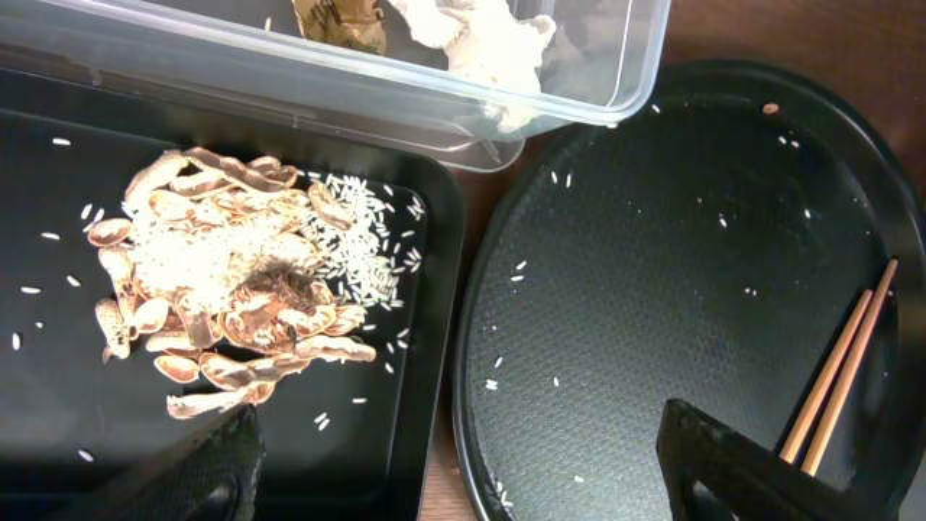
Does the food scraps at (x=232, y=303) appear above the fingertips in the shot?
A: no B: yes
B: yes
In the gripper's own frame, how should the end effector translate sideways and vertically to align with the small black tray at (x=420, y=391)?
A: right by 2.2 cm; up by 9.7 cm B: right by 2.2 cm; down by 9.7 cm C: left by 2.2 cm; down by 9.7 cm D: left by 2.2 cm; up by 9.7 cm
C: left by 2.2 cm; down by 9.7 cm
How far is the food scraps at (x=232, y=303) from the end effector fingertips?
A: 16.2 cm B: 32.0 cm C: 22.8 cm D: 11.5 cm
A: 16.2 cm
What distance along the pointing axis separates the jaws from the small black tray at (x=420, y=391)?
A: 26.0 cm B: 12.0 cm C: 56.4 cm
B: 12.0 cm
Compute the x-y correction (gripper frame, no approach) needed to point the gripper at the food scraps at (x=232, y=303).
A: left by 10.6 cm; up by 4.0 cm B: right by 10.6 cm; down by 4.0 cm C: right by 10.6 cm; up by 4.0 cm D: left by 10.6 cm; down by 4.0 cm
D: left by 10.6 cm; down by 4.0 cm
